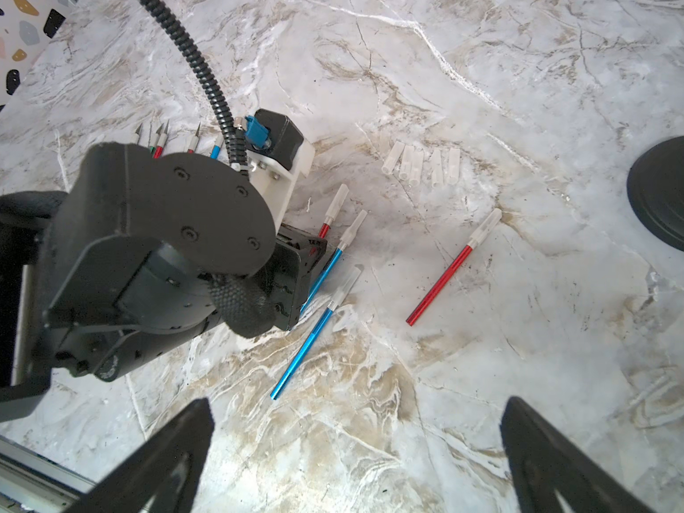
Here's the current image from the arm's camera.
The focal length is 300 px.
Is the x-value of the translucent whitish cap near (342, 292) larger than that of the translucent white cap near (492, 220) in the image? no
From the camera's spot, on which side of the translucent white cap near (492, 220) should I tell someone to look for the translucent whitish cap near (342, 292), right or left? left
